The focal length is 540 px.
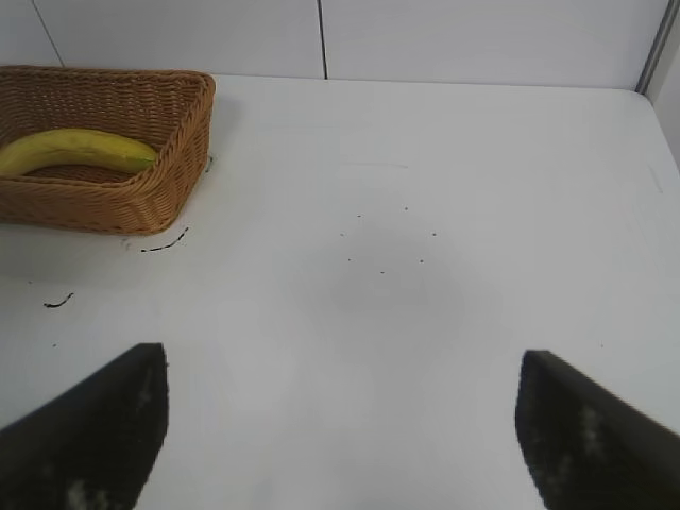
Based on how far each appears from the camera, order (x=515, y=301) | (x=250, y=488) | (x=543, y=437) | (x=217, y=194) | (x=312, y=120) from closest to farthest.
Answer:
(x=543, y=437) → (x=250, y=488) → (x=515, y=301) → (x=217, y=194) → (x=312, y=120)

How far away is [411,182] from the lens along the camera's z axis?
0.560 meters

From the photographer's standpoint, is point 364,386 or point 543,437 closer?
point 543,437

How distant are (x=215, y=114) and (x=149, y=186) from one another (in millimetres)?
253

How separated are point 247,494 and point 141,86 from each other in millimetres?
424

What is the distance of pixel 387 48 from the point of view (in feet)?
2.246

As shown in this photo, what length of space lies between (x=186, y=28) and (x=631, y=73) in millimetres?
556

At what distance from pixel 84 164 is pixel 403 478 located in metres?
0.454

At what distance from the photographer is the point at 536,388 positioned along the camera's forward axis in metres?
0.112

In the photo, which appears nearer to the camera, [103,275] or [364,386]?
[364,386]

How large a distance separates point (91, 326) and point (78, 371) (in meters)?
0.040

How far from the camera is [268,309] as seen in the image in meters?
0.441

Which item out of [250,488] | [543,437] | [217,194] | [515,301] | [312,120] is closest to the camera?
[543,437]

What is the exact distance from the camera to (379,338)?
0.420 m

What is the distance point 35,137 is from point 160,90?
5.41 inches

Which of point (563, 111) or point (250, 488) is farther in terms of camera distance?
point (563, 111)

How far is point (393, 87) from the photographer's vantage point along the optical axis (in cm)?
70.3

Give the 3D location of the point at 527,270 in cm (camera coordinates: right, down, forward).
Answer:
(15.7, 2.3, 46.7)

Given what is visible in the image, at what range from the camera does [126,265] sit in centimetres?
48.0

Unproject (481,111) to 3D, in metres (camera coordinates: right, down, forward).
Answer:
(0.166, -0.159, 0.656)

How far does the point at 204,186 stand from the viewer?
0.558 m

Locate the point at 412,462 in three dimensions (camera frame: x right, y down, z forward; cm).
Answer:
(4.4, 14.0, 34.9)

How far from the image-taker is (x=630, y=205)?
52.5 cm
